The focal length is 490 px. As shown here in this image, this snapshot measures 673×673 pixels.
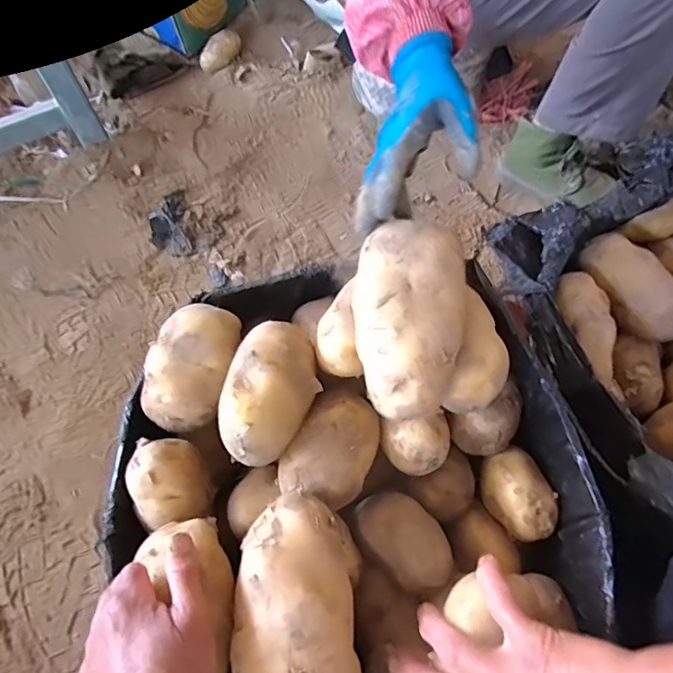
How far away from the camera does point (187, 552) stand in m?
0.351

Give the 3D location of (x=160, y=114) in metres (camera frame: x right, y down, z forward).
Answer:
(-0.370, -0.467, 1.040)

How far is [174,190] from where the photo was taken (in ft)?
3.034

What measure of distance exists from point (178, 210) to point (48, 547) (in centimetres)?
57.6

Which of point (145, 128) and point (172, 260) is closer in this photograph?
point (172, 260)

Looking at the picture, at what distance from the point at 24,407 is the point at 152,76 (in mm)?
784

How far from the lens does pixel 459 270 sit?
40.4cm

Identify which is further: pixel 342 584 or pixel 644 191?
pixel 644 191

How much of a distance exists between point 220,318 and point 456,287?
215 mm

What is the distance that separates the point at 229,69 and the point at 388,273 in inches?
38.38

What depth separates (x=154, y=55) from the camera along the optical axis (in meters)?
1.091

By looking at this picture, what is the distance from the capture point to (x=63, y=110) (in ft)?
2.885

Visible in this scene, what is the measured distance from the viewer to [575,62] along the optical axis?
27.85 inches

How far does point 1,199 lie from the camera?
3.069ft

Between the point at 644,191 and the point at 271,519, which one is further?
the point at 644,191

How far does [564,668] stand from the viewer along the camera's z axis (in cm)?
26.1

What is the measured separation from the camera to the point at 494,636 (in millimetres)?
311

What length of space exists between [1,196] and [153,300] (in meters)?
0.403

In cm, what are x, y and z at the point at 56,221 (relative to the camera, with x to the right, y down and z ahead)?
(-51.8, -21.4, 91.7)

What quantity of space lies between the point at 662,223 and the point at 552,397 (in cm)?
33.7

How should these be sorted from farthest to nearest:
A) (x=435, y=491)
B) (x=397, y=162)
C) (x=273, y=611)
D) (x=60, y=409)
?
1. (x=60, y=409)
2. (x=435, y=491)
3. (x=397, y=162)
4. (x=273, y=611)

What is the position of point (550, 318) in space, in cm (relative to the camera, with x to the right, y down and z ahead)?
(21.4, -1.8, 49.4)

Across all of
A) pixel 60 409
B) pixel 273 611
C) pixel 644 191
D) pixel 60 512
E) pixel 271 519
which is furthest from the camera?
pixel 60 409
